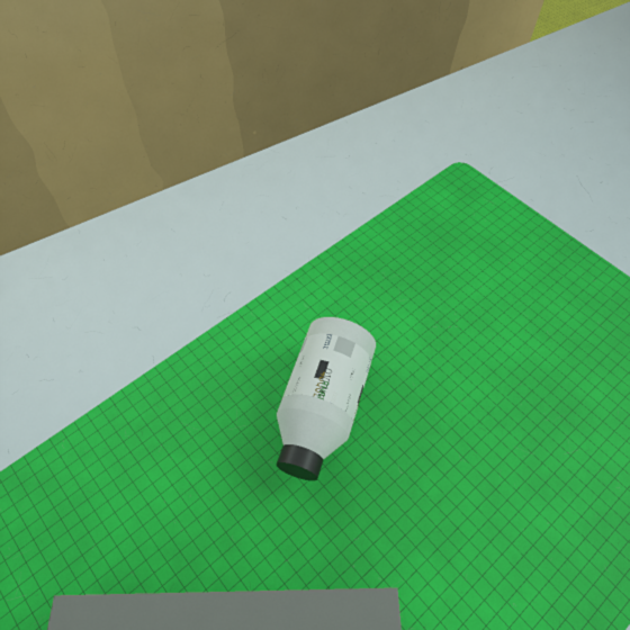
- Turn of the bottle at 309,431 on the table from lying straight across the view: 72°
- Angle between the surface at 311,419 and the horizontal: 32°
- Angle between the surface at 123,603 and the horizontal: 0°
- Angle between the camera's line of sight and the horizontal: 58°
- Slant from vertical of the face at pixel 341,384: 61°
